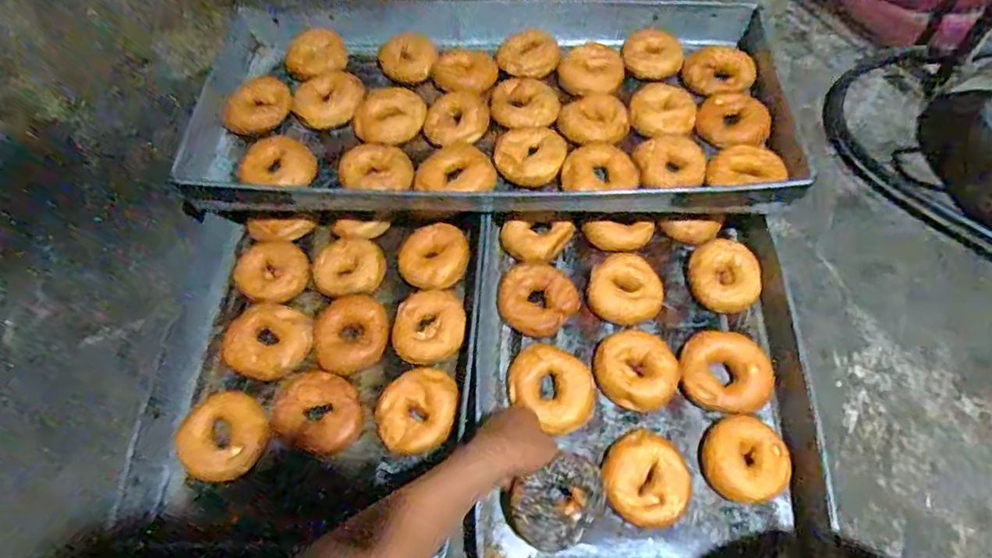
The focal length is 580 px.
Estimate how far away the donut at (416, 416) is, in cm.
69.0
